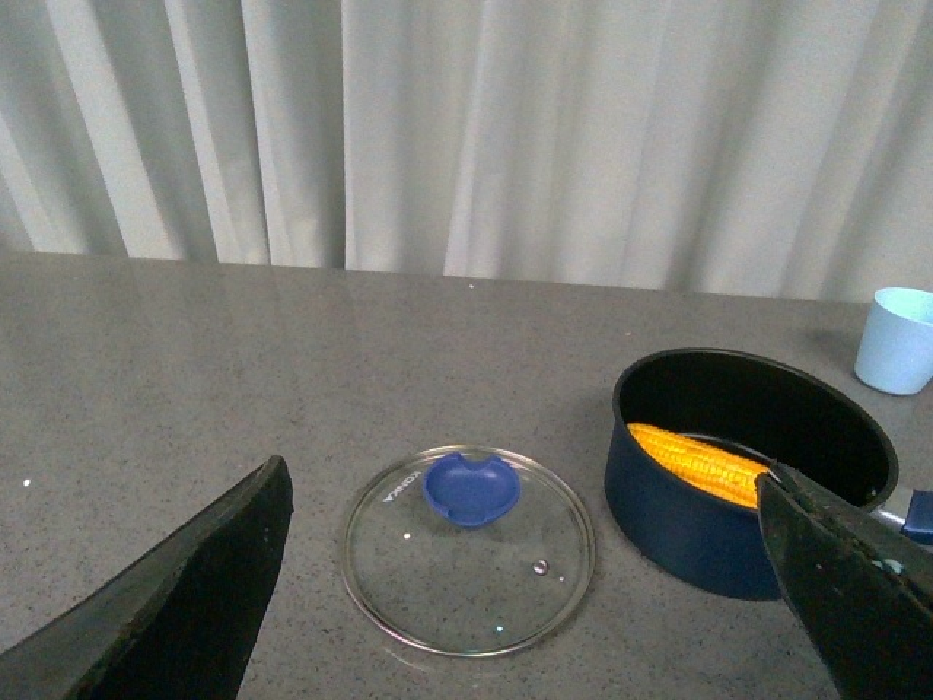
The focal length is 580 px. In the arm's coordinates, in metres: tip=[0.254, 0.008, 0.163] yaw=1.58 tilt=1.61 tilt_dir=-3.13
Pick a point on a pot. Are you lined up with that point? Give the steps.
Pot: at (700, 527)
Where the gripper would land if lowered vertically: below the picture
Error right in the picture ≈ 0.133 m
Error up in the picture ≈ 0.172 m
Picture right, in the arm's axes = (cos(yaw), sin(yaw)) = (cos(1.58), sin(1.58)) = (-0.009, 1.000)
Picture up, in the arm's axes = (-sin(yaw), cos(yaw)) = (-1.000, -0.009)
Move = error right · picture right + error up · picture up = 0.133 · (-0.009, 1.000) + 0.172 · (-1.000, -0.009) = (-0.173, 0.131) m
Goal = tip + move = (0.254, 0.008) + (-0.173, 0.131) = (0.081, 0.139) m
Distance to move = √((-0.173)² + 0.131²) = 0.217 m
Lined up (within 0.02 m)? 0.217 ≥ 0.02, so no
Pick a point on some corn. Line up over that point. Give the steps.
Corn: at (699, 461)
Where the gripper would land if lowered vertically: below the picture
Error right in the picture ≈ 0.145 m
Error up in the picture ≈ 0.218 m
Picture right, in the arm's axes = (cos(yaw), sin(yaw)) = (cos(1.58), sin(1.58)) = (-0.009, 1.000)
Picture up, in the arm's axes = (-sin(yaw), cos(yaw)) = (-1.000, -0.009)
Move = error right · picture right + error up · picture up = 0.145 · (-0.009, 1.000) + 0.218 · (-1.000, -0.009) = (-0.219, 0.143) m
Goal = tip + move = (0.254, 0.008) + (-0.219, 0.143) = (0.035, 0.151) m
Distance to move = √((-0.219)² + 0.143²) = 0.262 m
Lined up to begin with (within 0.02 m)? 0.262 ≥ 0.02, so no
